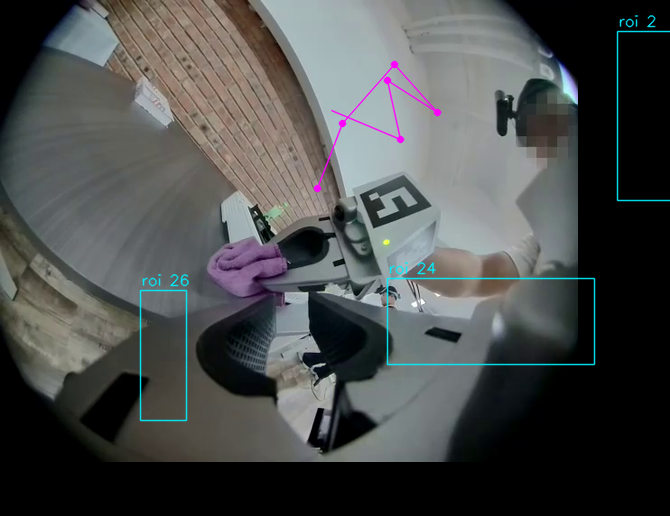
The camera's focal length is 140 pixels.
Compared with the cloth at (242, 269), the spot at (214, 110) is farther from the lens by 39 cm.
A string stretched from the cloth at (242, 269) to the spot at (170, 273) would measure 10 cm.
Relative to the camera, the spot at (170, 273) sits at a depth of 13 cm.
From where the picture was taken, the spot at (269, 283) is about 14 cm away.
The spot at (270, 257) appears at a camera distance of 14 cm.
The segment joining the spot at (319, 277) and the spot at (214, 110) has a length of 89 cm.
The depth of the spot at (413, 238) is 8 cm.
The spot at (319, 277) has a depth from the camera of 13 cm.
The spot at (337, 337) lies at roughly 6 cm from the camera.
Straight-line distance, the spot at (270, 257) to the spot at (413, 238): 13 cm.
